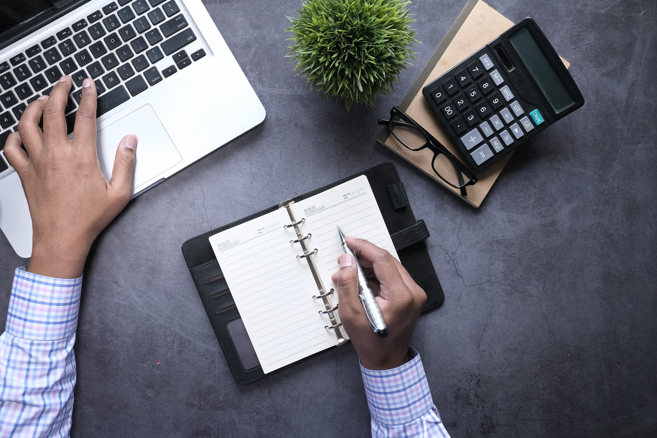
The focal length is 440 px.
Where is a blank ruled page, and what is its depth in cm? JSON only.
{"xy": [273, 290], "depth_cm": 52.0}
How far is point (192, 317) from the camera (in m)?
0.549
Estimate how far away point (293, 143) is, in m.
0.547
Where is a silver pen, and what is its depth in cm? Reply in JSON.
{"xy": [366, 295], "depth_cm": 46.0}
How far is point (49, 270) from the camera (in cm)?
49.5
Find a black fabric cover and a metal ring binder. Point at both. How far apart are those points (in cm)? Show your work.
Black fabric cover: at (393, 222), depth ≈ 53.1 cm
Metal ring binder: at (314, 272), depth ≈ 52.1 cm
Offset in the image plane ≈ 11.2 cm
Depth offset = 53.1 - 52.1 = 1.0 cm
Distance = sqrt(offset in the image plane^2 + depth offset^2) = sqrt(11.2^2 + 1.0^2) = 11.2 cm
